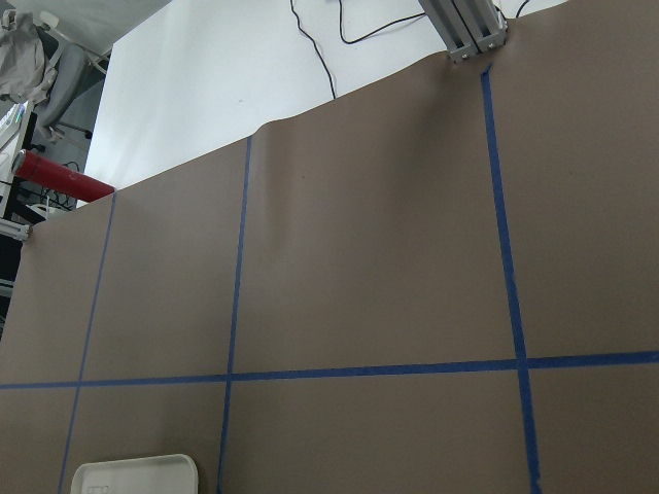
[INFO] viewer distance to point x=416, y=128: 613mm
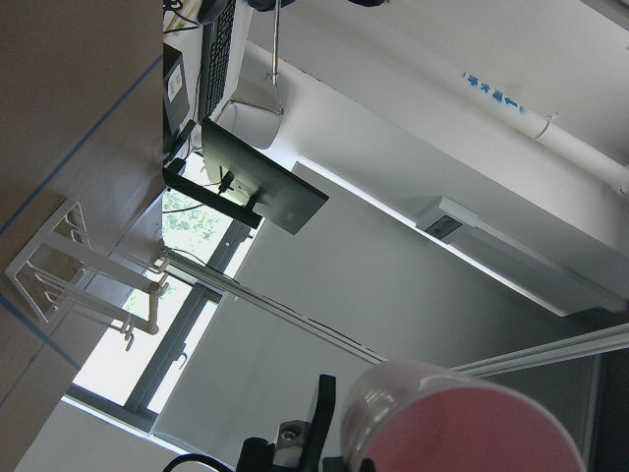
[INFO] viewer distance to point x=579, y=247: 2513mm
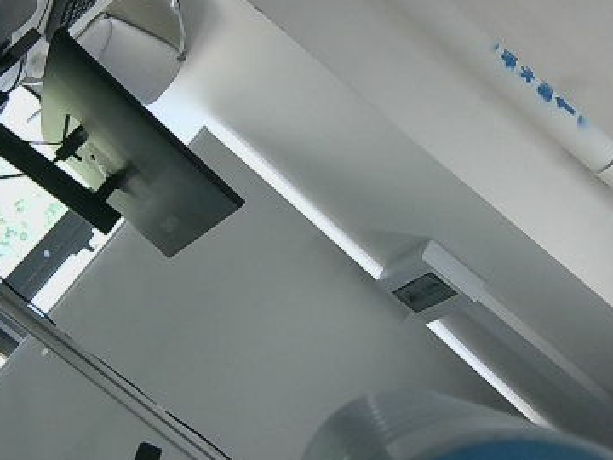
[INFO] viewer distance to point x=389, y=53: 2445mm
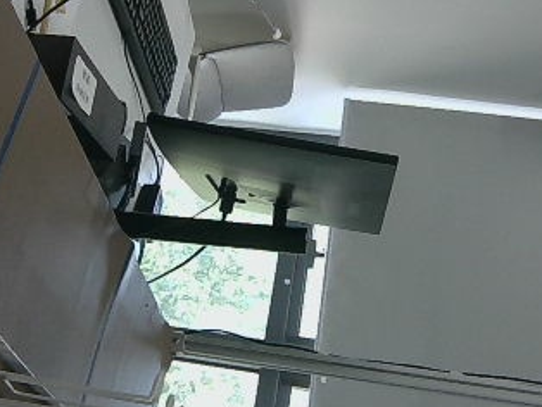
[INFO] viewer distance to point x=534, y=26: 2418mm
